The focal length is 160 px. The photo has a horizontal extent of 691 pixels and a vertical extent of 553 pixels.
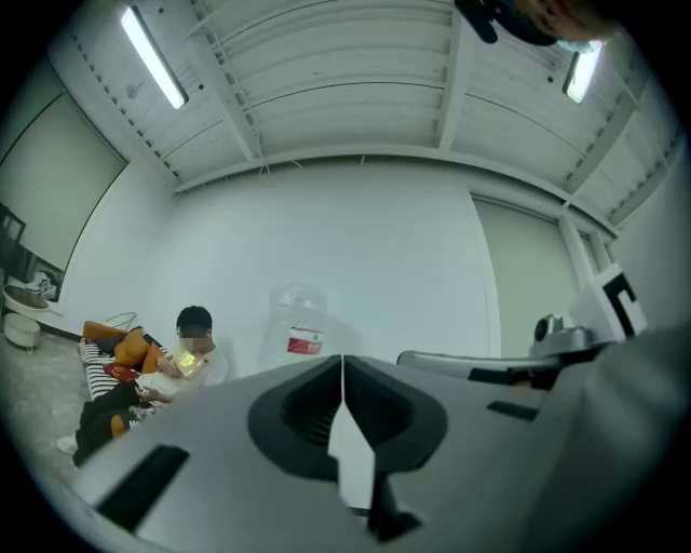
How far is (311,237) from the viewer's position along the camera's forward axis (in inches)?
39.95

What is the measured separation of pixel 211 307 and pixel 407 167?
1898 millimetres

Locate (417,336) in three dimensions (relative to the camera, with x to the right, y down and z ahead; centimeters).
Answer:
(34.9, 29.3, 73.7)

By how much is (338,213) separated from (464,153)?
1303mm

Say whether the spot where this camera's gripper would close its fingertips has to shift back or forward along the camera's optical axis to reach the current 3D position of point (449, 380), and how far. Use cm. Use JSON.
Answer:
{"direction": "back", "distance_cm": 4.7}

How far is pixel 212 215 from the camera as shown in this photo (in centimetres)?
123.6

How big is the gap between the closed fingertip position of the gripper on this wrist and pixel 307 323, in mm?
519

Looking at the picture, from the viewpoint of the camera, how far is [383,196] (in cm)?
111.7

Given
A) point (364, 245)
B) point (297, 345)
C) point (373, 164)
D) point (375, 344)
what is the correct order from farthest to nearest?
point (373, 164)
point (364, 245)
point (375, 344)
point (297, 345)

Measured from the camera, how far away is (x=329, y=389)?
0.089 metres

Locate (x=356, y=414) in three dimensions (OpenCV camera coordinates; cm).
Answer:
(0.7, 9.0, 8.8)

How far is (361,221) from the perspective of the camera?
3.385ft

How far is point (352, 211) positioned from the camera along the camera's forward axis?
1.075 meters

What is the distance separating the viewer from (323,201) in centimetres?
113.5

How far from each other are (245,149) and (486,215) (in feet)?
7.491

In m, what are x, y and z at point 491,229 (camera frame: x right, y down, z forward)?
(1.237, -0.404, 1.084)

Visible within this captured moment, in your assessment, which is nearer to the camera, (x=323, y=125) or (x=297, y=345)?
(x=297, y=345)

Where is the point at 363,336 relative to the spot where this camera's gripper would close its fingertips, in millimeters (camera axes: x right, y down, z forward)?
(75, 236, 650)

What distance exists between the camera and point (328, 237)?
1002 millimetres

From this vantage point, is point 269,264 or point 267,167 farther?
point 267,167

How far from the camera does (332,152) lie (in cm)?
124.9

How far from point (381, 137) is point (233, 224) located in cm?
145.4

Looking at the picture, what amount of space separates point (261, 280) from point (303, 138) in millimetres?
1346

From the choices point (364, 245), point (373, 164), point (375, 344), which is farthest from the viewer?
point (373, 164)

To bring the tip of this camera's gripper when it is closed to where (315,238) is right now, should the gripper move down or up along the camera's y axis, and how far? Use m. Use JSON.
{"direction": "up", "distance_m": 0.300}

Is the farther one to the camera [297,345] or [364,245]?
[364,245]

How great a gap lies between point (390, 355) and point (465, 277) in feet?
2.072
